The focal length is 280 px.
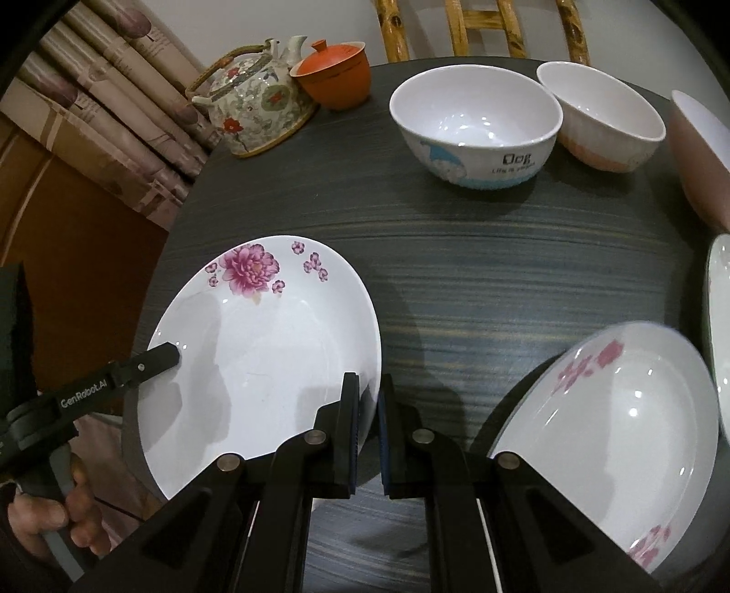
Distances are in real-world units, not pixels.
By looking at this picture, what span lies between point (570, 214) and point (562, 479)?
16.5 centimetres

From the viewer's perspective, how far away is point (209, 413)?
16.3 centimetres

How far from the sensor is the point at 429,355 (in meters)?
0.15

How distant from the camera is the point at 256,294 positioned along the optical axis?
18.2 centimetres

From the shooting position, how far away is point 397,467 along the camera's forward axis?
6.7cm

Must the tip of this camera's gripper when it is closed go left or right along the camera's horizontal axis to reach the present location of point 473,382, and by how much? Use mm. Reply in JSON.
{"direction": "right", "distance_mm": 57}

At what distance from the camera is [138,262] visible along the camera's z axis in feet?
2.08

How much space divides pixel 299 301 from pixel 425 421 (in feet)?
0.34

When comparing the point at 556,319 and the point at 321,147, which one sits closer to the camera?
the point at 556,319

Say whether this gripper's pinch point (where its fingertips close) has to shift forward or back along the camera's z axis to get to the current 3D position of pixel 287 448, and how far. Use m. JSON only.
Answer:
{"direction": "back", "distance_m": 0.058}

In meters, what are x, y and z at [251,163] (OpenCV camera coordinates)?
(-0.134, -0.175, 0.282)

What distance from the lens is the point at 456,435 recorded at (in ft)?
0.43

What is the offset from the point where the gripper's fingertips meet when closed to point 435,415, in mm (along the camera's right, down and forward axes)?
(37, 20, 10)

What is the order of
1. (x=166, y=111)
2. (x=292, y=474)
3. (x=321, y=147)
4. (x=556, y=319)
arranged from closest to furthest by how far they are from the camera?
(x=292, y=474) < (x=556, y=319) < (x=321, y=147) < (x=166, y=111)

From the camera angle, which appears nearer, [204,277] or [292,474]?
[292,474]

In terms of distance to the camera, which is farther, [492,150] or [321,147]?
[321,147]

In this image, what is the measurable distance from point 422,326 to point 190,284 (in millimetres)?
166

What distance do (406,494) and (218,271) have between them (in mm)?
184

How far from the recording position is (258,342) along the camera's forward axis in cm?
17.2

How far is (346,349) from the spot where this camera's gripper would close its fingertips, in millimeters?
24

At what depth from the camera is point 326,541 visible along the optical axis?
130 mm

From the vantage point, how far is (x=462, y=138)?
17.9 centimetres

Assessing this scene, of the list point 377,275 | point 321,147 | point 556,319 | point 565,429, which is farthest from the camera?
point 321,147

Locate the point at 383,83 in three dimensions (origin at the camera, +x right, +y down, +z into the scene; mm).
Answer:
(23, -278, 262)

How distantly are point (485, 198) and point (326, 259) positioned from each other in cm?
11.7

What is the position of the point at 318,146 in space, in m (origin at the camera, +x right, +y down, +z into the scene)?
(-0.046, -0.165, 0.247)

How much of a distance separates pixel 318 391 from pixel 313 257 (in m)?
0.07
